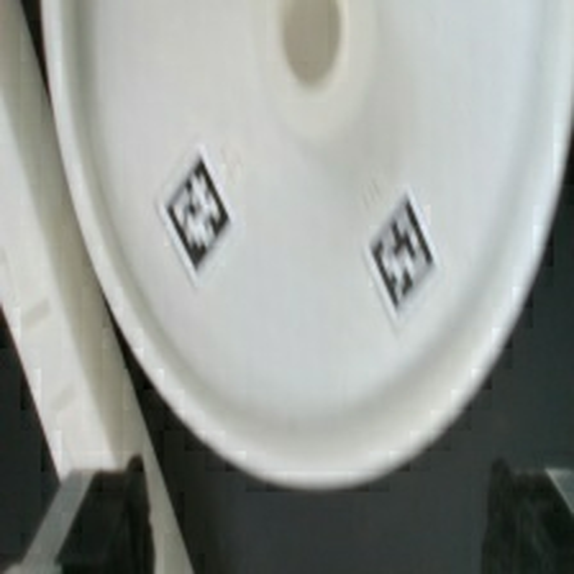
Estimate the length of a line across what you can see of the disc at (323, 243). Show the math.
Real size ≈ 18.6 cm
Edges: (88, 243), (541, 243)
Size in the image = 541 − 88 = 453 px
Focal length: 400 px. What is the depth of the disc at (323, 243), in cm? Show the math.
Distance from the camera = focal length × real size / size in the image = 400 × 18.6 / 453 = 16.4 cm
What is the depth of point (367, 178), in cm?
17.0
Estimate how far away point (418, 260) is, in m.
0.17
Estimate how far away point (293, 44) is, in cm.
16.3
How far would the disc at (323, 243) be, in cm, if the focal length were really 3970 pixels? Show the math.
Distance from the camera = focal length × real size / size in the image = 3970 × 18.6 / 453 = 163.0 cm
